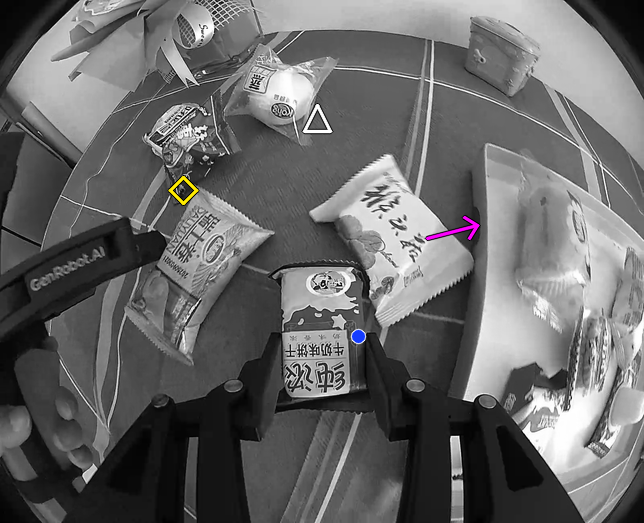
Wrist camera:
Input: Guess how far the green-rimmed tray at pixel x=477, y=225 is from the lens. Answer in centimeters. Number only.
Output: 12.6
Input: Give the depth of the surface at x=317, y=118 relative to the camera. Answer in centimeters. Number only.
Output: 18.0
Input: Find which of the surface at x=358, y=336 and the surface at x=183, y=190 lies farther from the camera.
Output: surface at x=183, y=190
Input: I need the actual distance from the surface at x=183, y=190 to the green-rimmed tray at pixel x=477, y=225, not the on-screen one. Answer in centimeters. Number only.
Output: 22.1
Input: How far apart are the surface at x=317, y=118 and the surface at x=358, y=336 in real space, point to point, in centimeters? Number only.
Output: 17.8
